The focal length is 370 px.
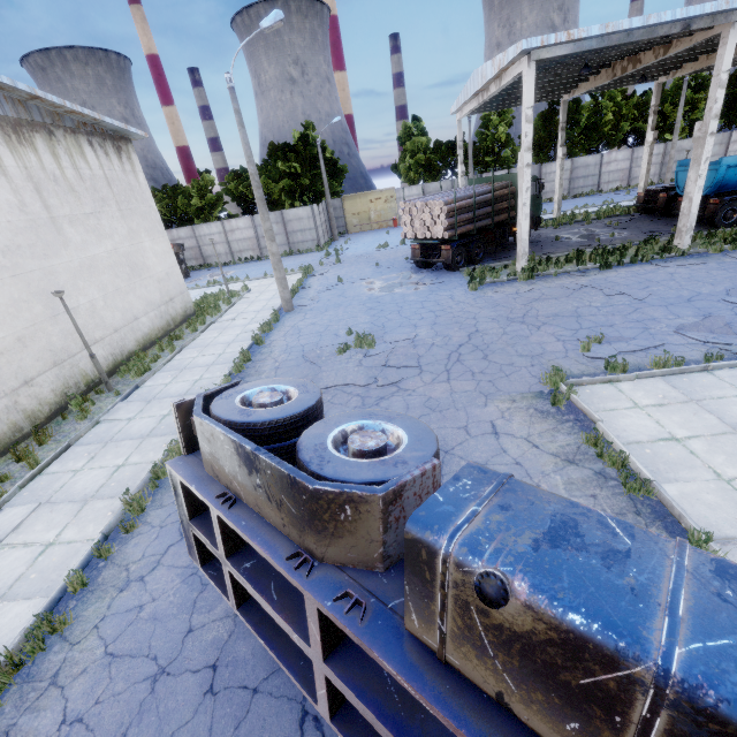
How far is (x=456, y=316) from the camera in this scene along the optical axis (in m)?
13.3

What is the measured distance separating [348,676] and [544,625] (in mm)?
1807

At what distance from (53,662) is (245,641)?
249 centimetres

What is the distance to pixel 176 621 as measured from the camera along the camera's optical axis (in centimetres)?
487

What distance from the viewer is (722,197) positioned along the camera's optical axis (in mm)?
18078

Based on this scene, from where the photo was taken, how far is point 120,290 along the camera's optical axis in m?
14.1

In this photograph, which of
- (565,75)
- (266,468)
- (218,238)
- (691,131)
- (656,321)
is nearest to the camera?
(266,468)

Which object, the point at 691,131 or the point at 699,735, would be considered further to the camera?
the point at 691,131

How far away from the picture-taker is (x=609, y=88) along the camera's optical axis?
2431cm

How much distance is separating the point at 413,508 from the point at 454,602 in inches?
35.2

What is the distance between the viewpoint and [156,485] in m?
7.29

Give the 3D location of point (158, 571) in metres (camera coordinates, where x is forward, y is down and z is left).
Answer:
(5.60, 3.09, 3.19)

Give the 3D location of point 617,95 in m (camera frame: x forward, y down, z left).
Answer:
(36.91, -27.39, -24.97)

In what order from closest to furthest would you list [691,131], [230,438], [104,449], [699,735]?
[699,735], [230,438], [104,449], [691,131]

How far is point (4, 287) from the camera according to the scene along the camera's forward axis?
32.5ft

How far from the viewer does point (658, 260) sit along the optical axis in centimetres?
1527

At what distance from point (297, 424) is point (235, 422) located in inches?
24.6

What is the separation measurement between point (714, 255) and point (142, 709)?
21.5 m

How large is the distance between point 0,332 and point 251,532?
436 inches

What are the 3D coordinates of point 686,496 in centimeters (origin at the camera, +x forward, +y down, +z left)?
(526, 183, -454)

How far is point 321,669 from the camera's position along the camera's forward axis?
2.81 meters

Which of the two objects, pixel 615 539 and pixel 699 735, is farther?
pixel 615 539

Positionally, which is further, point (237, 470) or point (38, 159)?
point (38, 159)
